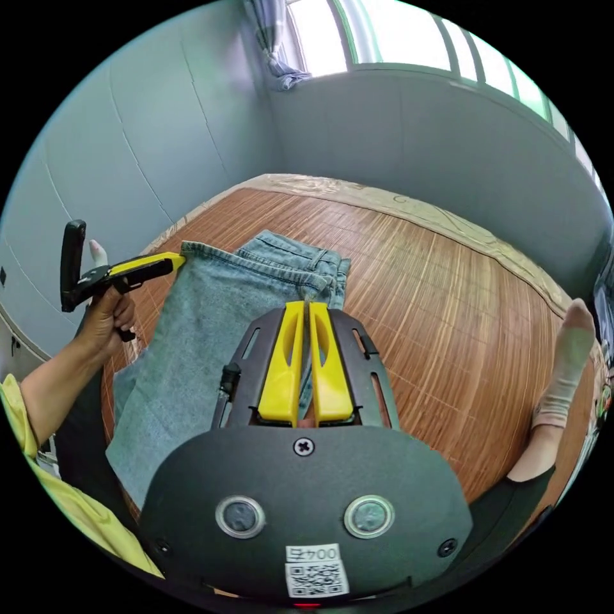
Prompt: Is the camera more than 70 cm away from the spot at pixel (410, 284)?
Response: No

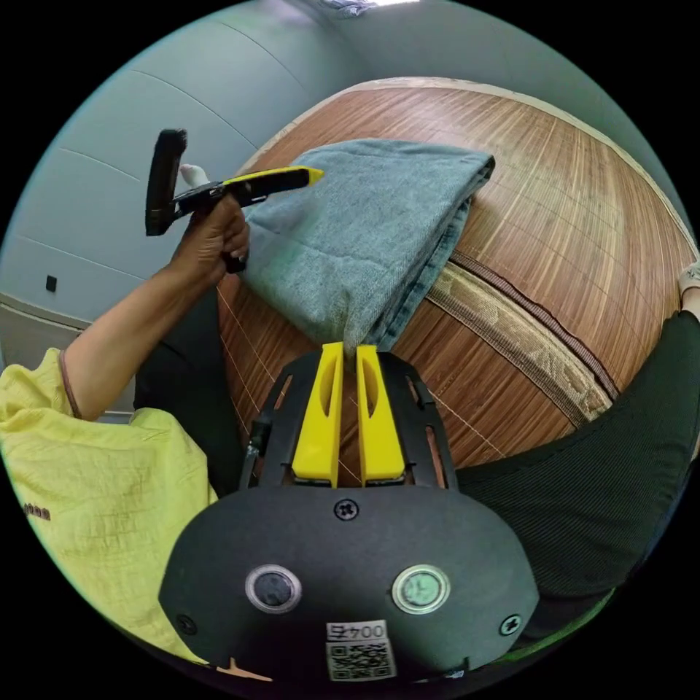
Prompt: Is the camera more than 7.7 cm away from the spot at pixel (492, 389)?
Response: Yes

